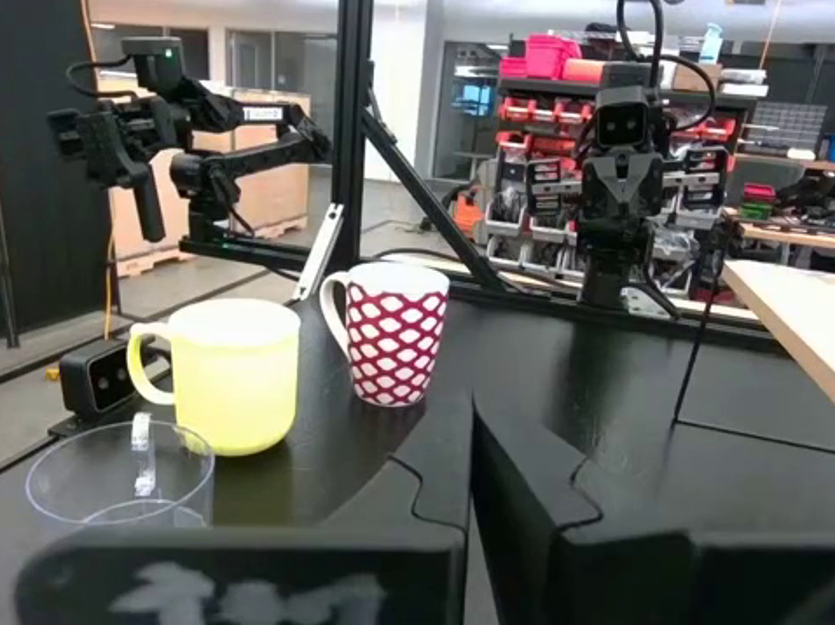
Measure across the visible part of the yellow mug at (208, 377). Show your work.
Actual size ≈ 12.4 cm
Edge pixels: (131, 377), (296, 377)
Size in pixels = 296 - 131 = 165 px
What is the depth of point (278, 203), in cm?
389.1
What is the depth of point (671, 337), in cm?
70.5
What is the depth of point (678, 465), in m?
0.436
